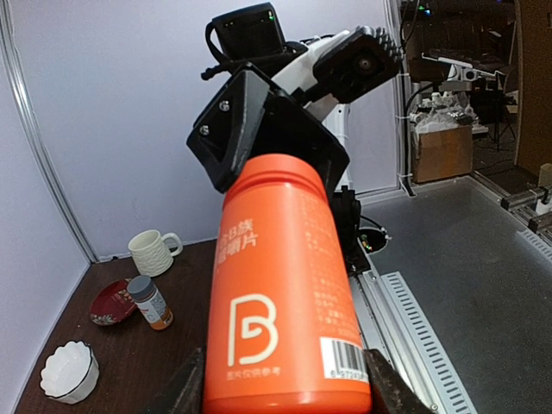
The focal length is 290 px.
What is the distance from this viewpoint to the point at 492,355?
32.7 centimetres

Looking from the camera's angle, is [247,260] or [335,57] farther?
[335,57]

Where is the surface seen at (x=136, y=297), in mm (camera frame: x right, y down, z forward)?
(-264, 145, 461)

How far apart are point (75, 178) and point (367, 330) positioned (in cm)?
85.8

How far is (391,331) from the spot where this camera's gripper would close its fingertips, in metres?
0.394

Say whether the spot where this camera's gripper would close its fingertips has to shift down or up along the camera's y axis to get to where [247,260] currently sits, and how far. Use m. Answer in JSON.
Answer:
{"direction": "up", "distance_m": 0.039}

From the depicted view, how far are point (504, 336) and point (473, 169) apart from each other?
640mm

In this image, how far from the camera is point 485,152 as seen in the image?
2.712 m

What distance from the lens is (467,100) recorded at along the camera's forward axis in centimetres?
71.3

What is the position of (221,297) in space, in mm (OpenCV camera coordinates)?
(-20, 25, 87)

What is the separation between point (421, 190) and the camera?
30.62 inches

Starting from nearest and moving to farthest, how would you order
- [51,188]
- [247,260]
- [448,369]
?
[247,260] < [448,369] < [51,188]

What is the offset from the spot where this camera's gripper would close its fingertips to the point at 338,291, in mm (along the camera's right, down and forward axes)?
(16, -29, -6)

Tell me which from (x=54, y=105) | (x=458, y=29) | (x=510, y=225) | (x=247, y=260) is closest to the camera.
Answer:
(x=247, y=260)

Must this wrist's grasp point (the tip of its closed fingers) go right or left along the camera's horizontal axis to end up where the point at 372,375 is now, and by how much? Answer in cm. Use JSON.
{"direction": "right", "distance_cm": 2.5}

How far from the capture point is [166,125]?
677 mm

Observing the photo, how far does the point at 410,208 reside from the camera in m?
0.714

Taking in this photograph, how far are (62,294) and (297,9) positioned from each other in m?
0.973

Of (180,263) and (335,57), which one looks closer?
(335,57)

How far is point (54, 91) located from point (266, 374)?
90.0 centimetres

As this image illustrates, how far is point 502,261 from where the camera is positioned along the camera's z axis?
476 mm

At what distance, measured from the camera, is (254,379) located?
6.3cm

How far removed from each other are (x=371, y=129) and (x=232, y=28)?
1.963 feet

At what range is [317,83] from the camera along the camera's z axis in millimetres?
178

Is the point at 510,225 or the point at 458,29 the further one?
the point at 458,29

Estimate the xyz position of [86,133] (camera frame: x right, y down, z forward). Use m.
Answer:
(-0.544, -0.228, 0.652)

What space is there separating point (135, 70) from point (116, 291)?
0.555 metres
